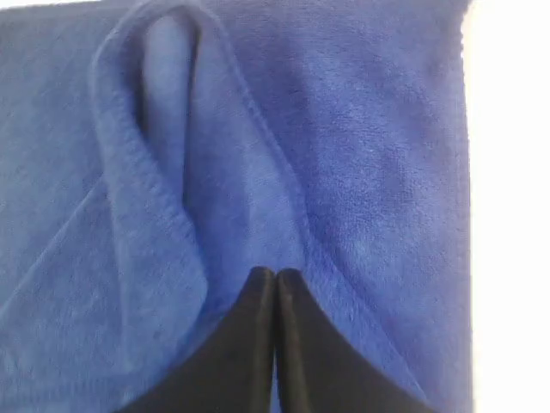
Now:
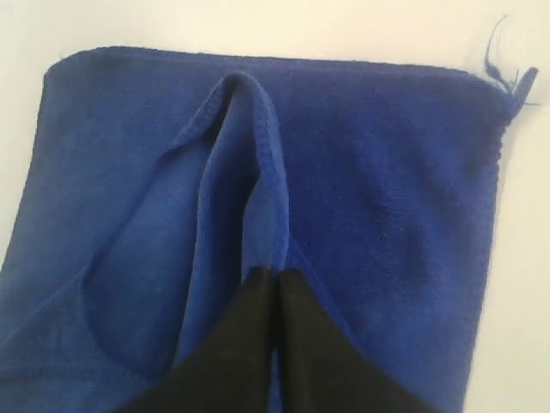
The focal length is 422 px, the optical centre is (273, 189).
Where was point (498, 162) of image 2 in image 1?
[462, 54]
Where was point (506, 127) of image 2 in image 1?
[464, 15]
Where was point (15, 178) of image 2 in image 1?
out of view
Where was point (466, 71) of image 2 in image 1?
out of view
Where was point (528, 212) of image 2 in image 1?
[501, 102]
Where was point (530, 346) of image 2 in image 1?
[527, 242]
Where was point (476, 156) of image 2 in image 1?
[437, 53]
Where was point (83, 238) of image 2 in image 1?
[20, 239]
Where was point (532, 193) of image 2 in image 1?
[502, 81]
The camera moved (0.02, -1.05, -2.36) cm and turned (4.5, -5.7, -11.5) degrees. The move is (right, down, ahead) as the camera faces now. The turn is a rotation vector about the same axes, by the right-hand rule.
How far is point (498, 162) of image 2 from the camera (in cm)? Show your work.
In image 1: (462, 54)
Lens distortion: small
Without the rotation = (462, 54) rotated by (-4.5, 5.7, 11.5) degrees = (532, 129)
Parallax in x = 532 - 498 = 34 px
Pixels from centre = 532 - 273 = 259 px
Depth = (focal length * move right - pixels from centre * move ahead) / parallax = (422 * 0.02 - 259 * (-2.36)) / 34 = (8.44 - (-611.24)) / 34 = 619.68 / 34 = 18.2 cm
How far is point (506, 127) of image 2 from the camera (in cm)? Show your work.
In image 1: (464, 15)
Lens distortion: small
Without the rotation = (464, 15) rotated by (-4.5, 5.7, 11.5) degrees = (540, 91)
Parallax in y = 91 - 127 = -36 px
Pixels from centre = 91 - 189 = -98 px
Depth = (focal length * move down - pixels from centre * move ahead) / parallax = (422 * (-1.05) - (-98) * (-2.36)) / (-36) = (-443.1 - 231.28) / (-36) = -674.38 / (-36) = 18.7 cm
